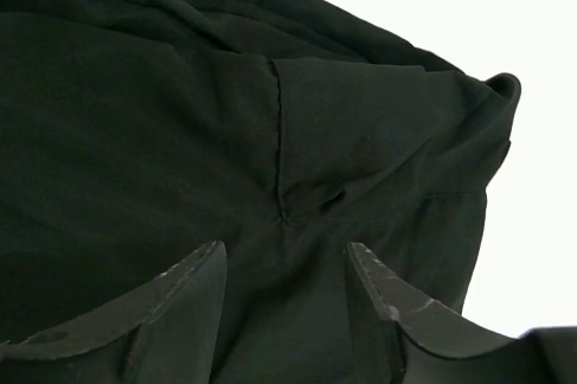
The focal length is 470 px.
The cloth at [164, 125] appears at a camera distance of 188 mm.
Compared with the fingertips, the cloth at [164, 125] sits off to the side by 53 mm to the left.
